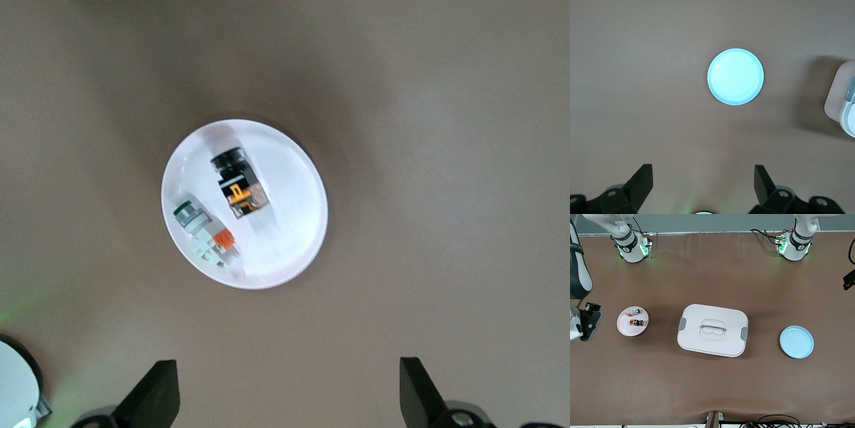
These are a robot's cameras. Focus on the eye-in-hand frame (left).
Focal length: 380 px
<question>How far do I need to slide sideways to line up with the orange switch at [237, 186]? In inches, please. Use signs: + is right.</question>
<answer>-2.4</answer>
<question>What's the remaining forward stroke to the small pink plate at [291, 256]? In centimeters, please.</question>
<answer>25.0</answer>
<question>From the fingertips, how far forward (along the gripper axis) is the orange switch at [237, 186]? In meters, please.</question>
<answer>0.214</answer>
